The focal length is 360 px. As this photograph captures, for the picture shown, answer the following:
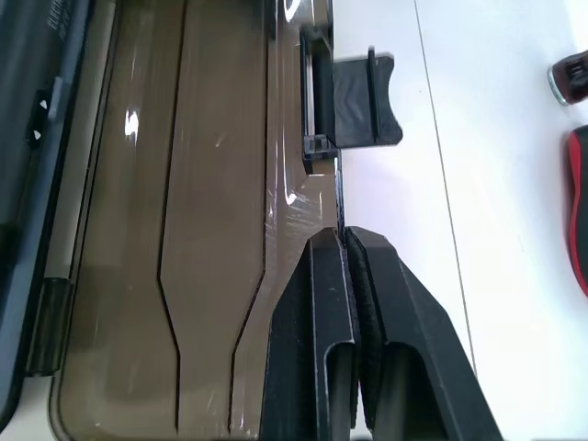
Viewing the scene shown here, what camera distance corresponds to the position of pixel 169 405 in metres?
0.121

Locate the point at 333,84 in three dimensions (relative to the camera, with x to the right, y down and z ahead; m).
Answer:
(0.015, -0.047, 0.124)

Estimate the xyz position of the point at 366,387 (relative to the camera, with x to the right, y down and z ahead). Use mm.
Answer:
(14, 30, 64)

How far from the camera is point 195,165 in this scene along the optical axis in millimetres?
141

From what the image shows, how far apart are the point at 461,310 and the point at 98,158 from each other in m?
0.249

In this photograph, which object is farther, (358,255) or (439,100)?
(439,100)

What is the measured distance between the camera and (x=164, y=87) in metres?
0.149

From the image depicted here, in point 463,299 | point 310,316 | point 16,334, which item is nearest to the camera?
point 310,316

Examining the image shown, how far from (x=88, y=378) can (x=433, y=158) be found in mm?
271

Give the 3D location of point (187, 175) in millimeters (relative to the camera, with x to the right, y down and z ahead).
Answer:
(-39, -18, 141)

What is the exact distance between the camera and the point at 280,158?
139 mm

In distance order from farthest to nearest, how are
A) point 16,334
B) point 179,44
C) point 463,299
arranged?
point 463,299
point 179,44
point 16,334

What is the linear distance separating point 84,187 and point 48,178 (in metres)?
0.012

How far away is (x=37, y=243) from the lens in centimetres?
12.2

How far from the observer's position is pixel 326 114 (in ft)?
0.399

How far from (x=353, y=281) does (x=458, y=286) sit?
22.6 cm

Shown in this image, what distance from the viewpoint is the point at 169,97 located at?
0.148 meters

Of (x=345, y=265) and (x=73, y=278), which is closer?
(x=345, y=265)

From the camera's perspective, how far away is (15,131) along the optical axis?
0.412 feet

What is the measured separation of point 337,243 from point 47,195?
0.349 feet

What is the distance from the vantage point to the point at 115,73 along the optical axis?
5.88 inches

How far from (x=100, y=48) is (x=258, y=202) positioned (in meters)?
0.094

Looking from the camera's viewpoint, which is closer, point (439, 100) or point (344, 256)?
point (344, 256)
